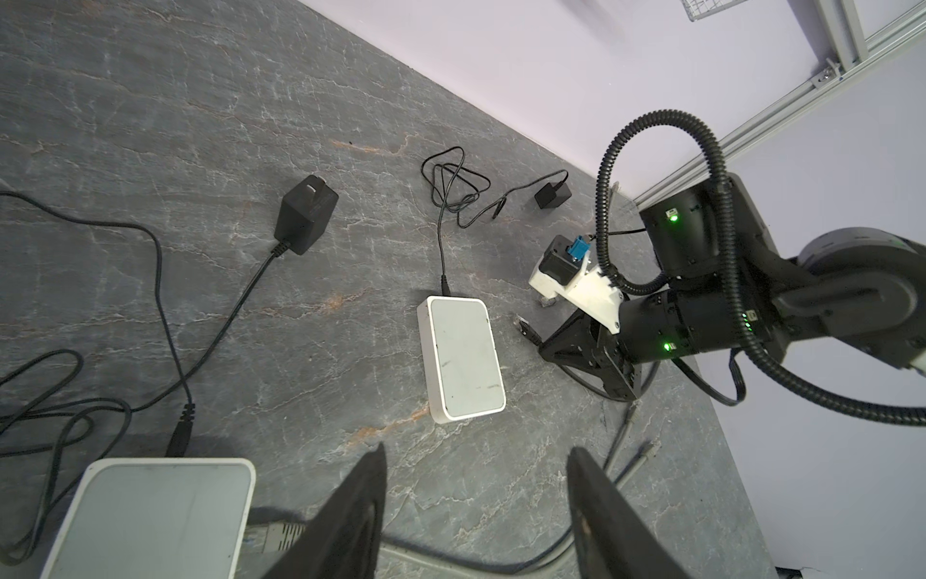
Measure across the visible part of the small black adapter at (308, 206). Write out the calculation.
Actual size ~ 5.6 cm
Edges: (282, 243), (325, 184)
Size in pixels = sqrt((325 - 282)**2 + (243 - 184)**2) = 73 px
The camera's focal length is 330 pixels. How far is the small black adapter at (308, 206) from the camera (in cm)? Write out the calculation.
Depth = focal length * actual size / size in pixels = 330 * 5.6 / 73 = 25.3 cm
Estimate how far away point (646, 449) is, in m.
0.432
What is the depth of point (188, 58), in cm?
28.2
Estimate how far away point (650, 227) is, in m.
0.270
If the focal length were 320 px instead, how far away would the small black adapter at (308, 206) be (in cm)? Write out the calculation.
Depth = focal length * actual size / size in pixels = 320 * 5.6 / 73 = 24.5 cm
